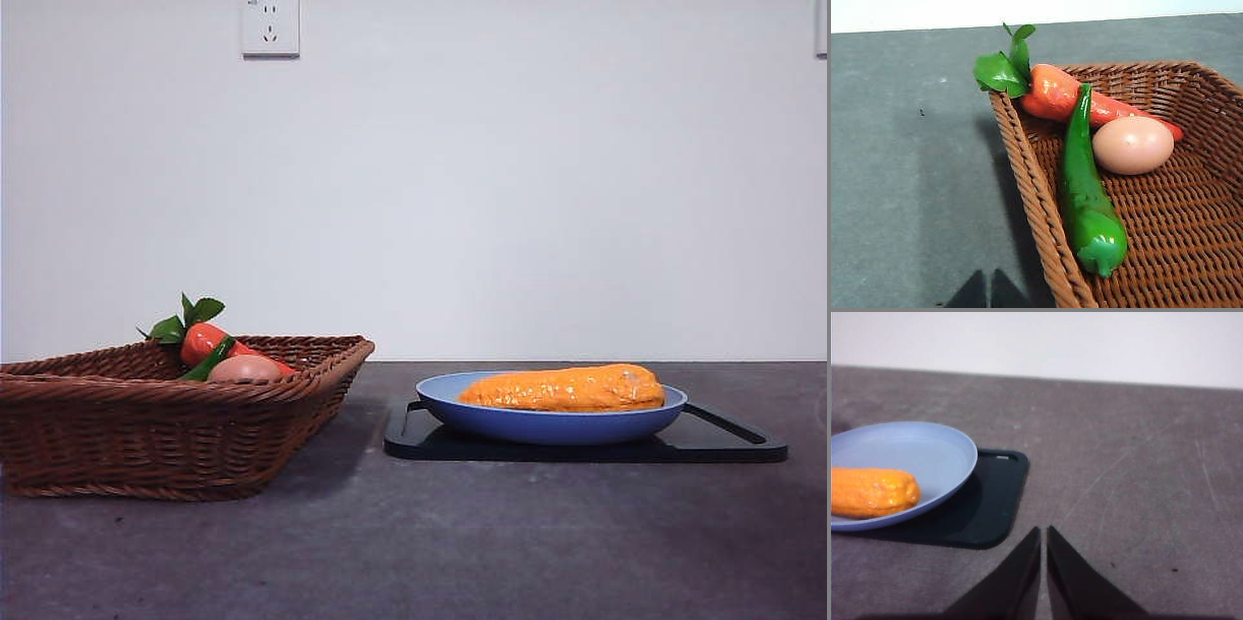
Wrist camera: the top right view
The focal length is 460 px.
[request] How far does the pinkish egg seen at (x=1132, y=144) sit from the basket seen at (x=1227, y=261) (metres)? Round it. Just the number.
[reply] 0.10
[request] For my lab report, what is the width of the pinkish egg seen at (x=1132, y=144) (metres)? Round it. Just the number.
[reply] 0.06
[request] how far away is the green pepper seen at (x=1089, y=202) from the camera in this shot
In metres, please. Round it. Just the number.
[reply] 0.28
